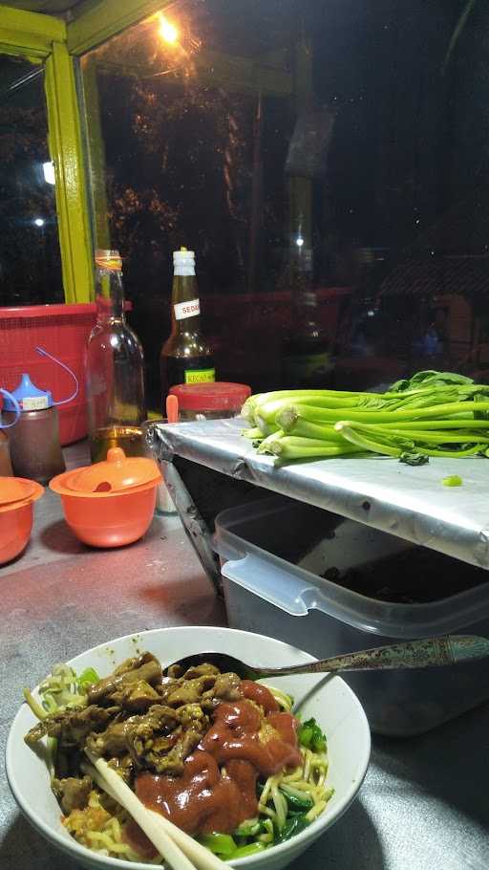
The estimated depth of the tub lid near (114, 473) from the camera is 101 cm.
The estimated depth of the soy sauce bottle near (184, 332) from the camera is 119 cm.
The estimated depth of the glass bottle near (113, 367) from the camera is 129 cm.
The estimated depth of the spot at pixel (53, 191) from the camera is 157 cm.
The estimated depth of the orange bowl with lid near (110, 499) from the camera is 99 cm.
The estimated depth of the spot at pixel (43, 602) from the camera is 93 cm.
